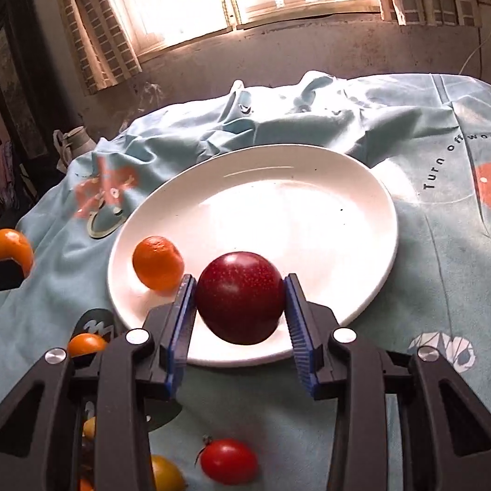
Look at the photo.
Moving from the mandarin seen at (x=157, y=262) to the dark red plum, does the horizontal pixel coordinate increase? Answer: Yes.
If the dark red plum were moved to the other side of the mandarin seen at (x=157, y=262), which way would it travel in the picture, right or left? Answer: Left.
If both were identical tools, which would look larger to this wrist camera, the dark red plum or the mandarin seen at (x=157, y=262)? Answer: The dark red plum.
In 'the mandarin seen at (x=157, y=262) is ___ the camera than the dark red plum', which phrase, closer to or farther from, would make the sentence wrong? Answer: Closer to.
